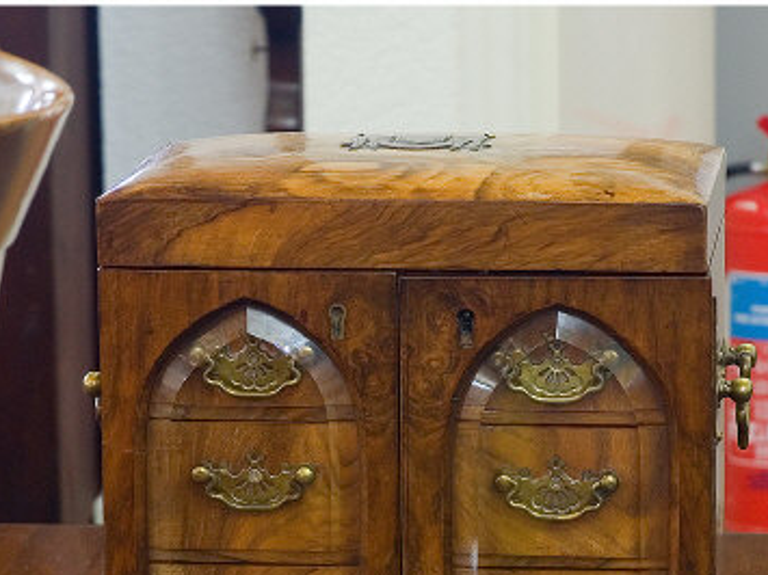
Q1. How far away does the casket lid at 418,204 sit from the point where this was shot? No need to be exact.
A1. 1.8 metres

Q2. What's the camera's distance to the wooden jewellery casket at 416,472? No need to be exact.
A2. 1.8 metres

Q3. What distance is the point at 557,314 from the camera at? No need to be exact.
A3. 1.8 metres

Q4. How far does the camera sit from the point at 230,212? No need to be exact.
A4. 1.8 metres

